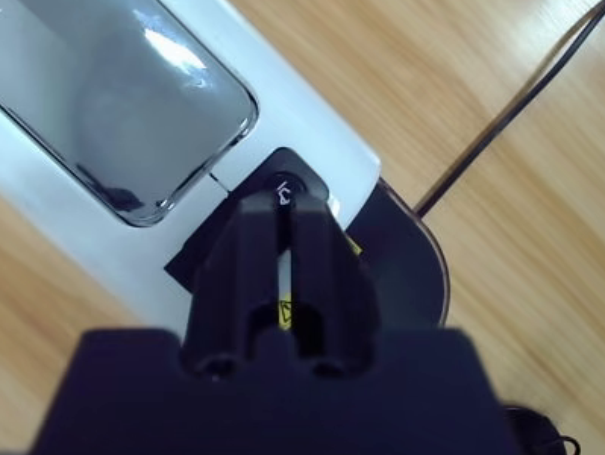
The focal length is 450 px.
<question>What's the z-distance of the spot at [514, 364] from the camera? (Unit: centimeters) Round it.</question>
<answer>39 cm</answer>
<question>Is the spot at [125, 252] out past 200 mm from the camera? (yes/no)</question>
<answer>no</answer>
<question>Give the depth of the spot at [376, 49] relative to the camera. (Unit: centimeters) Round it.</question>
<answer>36 cm</answer>
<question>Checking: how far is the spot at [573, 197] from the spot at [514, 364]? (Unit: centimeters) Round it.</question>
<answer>15 cm</answer>
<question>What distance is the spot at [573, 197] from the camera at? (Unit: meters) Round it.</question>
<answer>0.39 m</answer>
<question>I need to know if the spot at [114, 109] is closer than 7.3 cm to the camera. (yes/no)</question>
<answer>no</answer>
